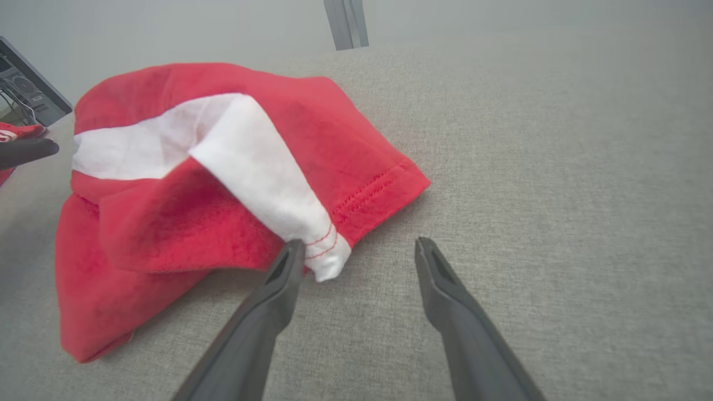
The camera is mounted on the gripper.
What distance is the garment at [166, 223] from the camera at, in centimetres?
9

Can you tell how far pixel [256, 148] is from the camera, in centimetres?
9

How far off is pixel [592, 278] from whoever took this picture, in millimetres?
108

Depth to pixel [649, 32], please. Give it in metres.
0.22

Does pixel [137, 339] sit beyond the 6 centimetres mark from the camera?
Yes

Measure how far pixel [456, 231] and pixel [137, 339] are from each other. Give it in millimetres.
172

